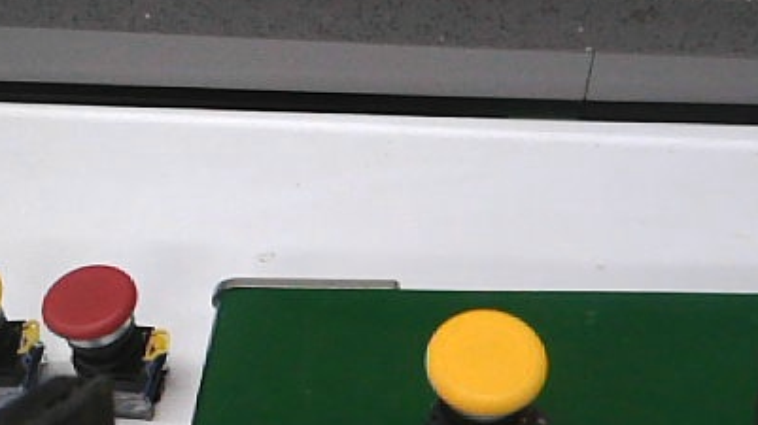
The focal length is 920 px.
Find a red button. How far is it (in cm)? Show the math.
Location: (89, 301)
Opposite edges: (44, 302), (135, 302)
Span in the image = 135 − 44 = 91 px
Physical span ≈ 3.6 cm
Distance from the camera = focal length × physical span / span in the image = 920 × 3.6 / 91 = 36.4 cm
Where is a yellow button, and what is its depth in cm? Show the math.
Location: (484, 361)
Opposite edges: (426, 364), (547, 364)
Span in the image = 547 − 426 = 121 px
Physical span ≈ 3.8 cm
Distance from the camera = focal length × physical span / span in the image = 920 × 3.8 / 121 = 28.9 cm
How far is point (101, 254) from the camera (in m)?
0.496
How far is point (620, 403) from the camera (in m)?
0.364
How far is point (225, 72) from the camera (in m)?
0.565
